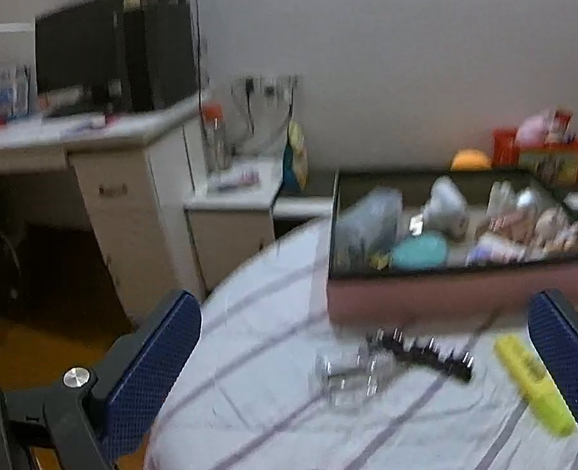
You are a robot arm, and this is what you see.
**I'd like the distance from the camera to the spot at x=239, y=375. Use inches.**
It's about 12.1 in away.

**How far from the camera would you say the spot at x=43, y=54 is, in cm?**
About 136.1 cm.

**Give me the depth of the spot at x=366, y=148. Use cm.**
Maybe 147.7 cm.

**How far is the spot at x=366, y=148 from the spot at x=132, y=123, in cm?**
It's about 86.3 cm.

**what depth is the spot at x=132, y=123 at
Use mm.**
It's roughly 1130 mm from the lens.

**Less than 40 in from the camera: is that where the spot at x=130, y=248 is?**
No

